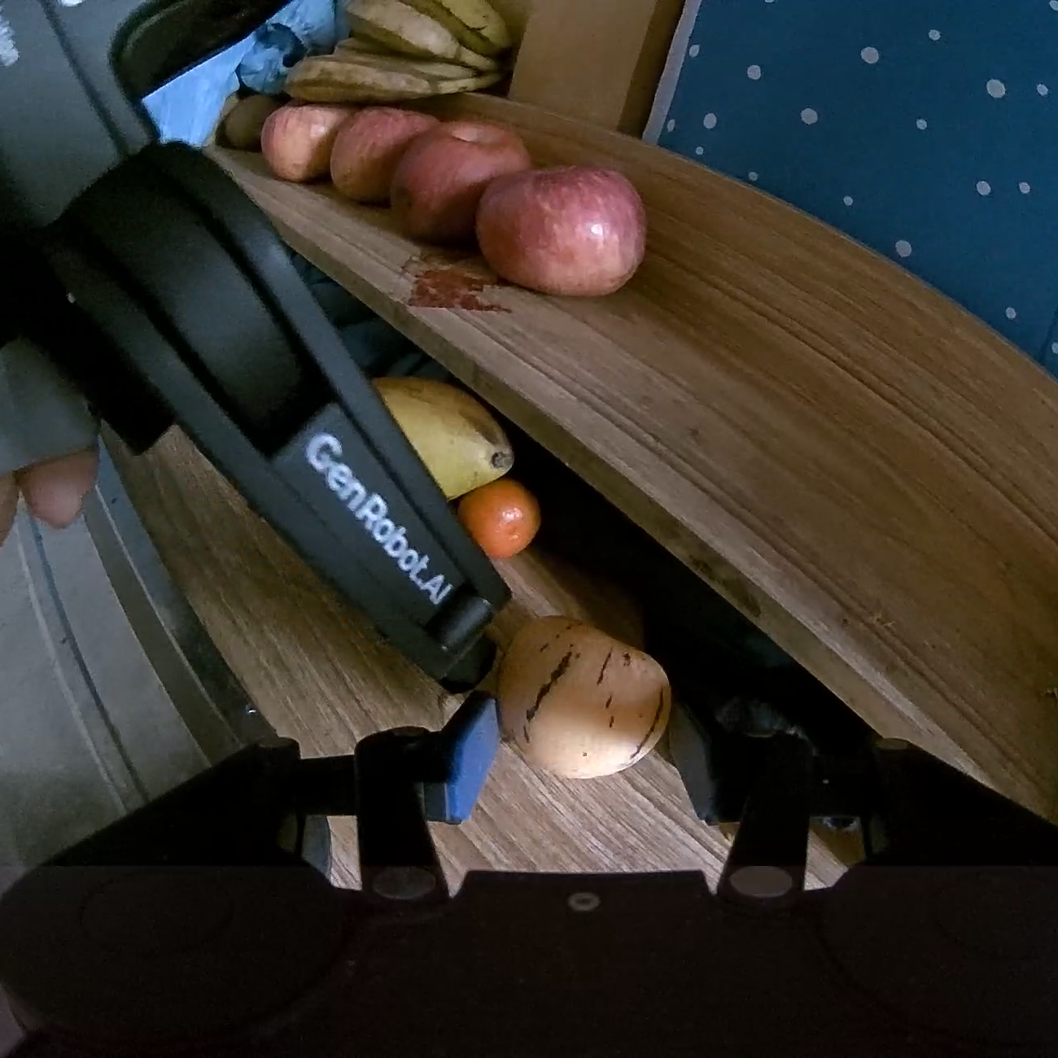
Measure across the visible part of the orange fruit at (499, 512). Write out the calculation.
Physical size ≈ 2.6 cm
Edges: (482, 486), (523, 548)
Apparent size = √((523 − 482)² + (548 − 486)²) = 74 px
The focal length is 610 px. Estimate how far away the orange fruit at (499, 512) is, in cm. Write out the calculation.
Distance = focal length × physical size ÷ apparent size = 610 × 2.6 ÷ 74 = 21.4 cm
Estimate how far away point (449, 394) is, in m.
0.20
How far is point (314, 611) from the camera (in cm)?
18.7
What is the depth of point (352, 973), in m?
0.04
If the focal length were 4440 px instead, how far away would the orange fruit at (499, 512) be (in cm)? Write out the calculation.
Distance = focal length × physical size ÷ apparent size = 4440 × 2.6 ÷ 74 = 156.0 cm
